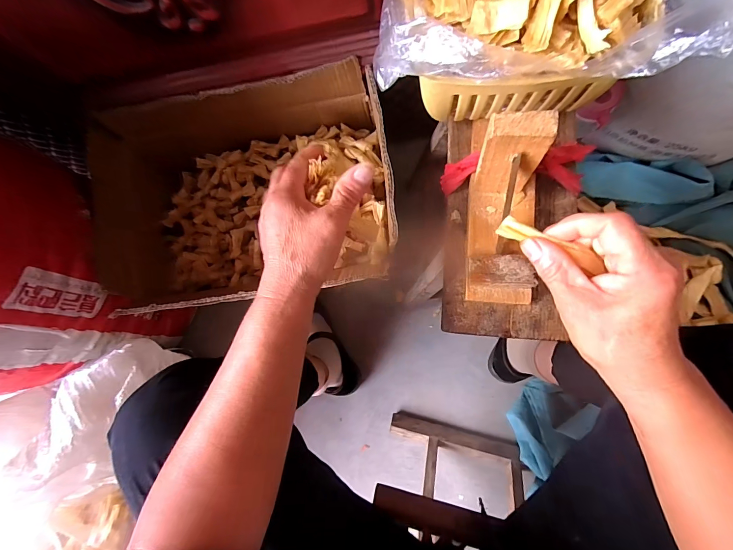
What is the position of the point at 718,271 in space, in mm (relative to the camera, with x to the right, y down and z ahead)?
(556, -6, 527)

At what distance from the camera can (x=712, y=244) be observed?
0.60m

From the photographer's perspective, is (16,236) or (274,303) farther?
(16,236)

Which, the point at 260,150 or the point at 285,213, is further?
the point at 260,150

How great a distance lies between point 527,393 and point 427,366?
18.9 cm

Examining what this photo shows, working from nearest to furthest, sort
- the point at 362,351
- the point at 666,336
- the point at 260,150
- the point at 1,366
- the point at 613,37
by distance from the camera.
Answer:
the point at 666,336 → the point at 613,37 → the point at 1,366 → the point at 260,150 → the point at 362,351

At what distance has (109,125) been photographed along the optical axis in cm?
53.3

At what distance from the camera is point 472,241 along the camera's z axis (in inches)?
12.68

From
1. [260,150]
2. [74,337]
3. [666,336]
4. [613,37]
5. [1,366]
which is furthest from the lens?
[260,150]

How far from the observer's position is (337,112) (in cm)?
55.9

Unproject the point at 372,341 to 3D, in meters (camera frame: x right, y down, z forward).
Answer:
(0.012, 0.139, 0.704)

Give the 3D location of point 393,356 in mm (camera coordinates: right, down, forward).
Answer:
(57, 170, 700)

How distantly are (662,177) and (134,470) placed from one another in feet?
2.74

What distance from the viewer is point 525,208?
0.32 m

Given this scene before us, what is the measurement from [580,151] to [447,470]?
0.60 meters

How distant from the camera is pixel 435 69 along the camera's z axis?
252 millimetres

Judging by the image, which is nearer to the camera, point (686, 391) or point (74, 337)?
point (686, 391)

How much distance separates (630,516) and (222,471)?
1.088ft

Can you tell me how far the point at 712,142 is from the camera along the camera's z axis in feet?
1.65

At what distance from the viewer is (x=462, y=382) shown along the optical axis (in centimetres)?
67.8

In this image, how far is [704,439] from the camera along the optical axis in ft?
0.67

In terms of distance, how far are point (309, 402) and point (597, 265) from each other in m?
0.60

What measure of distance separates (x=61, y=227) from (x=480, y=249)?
0.51m
